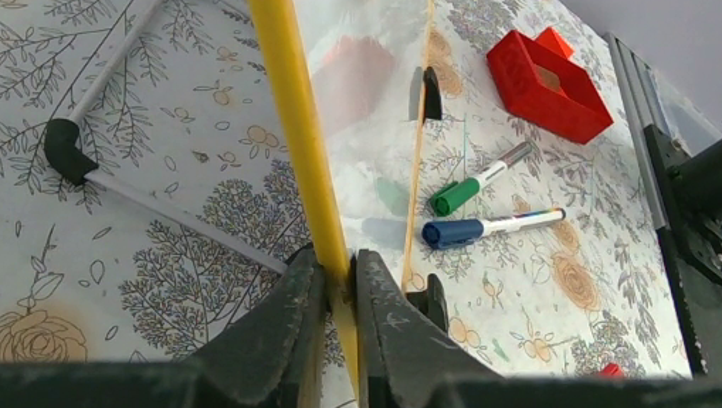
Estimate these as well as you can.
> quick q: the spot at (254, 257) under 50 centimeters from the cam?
Yes.
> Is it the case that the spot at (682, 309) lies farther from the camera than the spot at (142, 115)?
Yes.
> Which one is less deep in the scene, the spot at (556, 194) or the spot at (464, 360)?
The spot at (464, 360).
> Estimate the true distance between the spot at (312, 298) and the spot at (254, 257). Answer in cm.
13.7 centimeters.
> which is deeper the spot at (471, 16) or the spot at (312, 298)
The spot at (471, 16).
